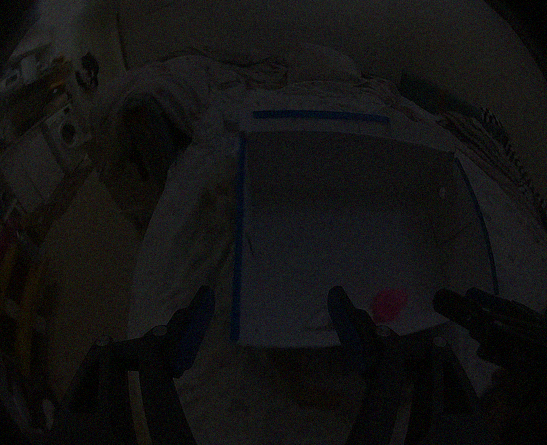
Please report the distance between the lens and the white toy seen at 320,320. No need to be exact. From the viewpoint of this photo, the white toy seen at 320,320 is 24 centimetres away.
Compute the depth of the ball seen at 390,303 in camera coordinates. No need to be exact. The ball seen at 390,303 has a depth from the camera of 24 centimetres.
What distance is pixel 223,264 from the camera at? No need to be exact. The estimated depth of pixel 223,264 from the camera is 31 centimetres.
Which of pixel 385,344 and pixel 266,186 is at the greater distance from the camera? Between pixel 385,344 and pixel 266,186, the more distant from the lens is pixel 266,186.
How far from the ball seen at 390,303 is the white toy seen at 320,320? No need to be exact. The distance separating the white toy seen at 320,320 and the ball seen at 390,303 is roughly 10 centimetres.
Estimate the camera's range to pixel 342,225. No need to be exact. Relative to the camera, pixel 342,225 sits at a depth of 31 centimetres.
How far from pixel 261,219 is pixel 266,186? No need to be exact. The 3D distance between pixel 266,186 and pixel 261,219 comes to 5 centimetres.
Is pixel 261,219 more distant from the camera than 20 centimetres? Yep
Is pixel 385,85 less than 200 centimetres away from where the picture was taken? Yep
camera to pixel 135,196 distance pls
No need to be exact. From the viewpoint of this photo, pixel 135,196 is 81 centimetres away.
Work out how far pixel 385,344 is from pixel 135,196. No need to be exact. The estimated distance from pixel 135,196 to pixel 385,344 is 102 centimetres.
